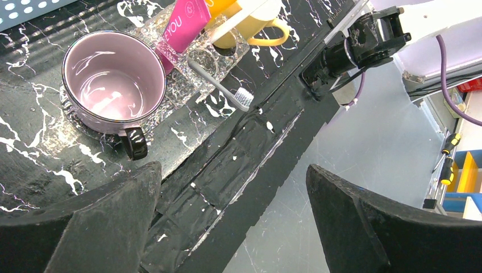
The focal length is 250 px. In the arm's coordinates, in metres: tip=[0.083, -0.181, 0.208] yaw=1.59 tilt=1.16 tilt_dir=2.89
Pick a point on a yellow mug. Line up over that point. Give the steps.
Yellow mug: pixel (263, 19)
Spot straight below the gripper: (154, 179)
Offset right in the image ≈ 0.095 m
Offset up in the image ≈ 0.196 m
Image right, in the arm's axes = (cos(yaw), sin(yaw)) = (cos(1.59), sin(1.59)) = (-0.019, 1.000)
Image up, in the arm's axes = (-sin(yaw), cos(yaw)) = (-1.000, -0.019)
Move = offset right · image right + offset up · image up = 0.095 · (-0.019, 1.000) + 0.196 · (-1.000, -0.019) = (-0.198, 0.091) m
Goal = tip + move = (0.083, -0.181) + (-0.198, 0.091) = (-0.115, -0.090) m
Length of the move = √((-0.198)² + 0.091²) = 0.218 m
Lined up before the move (within 0.02 m)? 0.218 ≥ 0.02, so no
